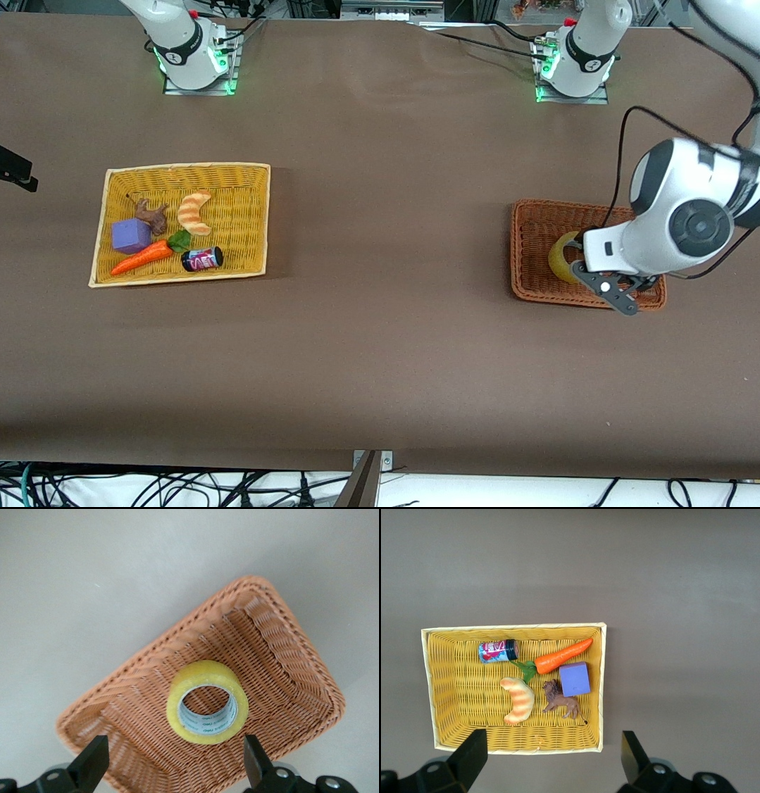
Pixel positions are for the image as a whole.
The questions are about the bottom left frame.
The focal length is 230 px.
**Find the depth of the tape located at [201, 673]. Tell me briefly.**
Approximately 11.7 inches.

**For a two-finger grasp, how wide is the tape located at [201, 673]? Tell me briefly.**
Approximately 4.3 inches.

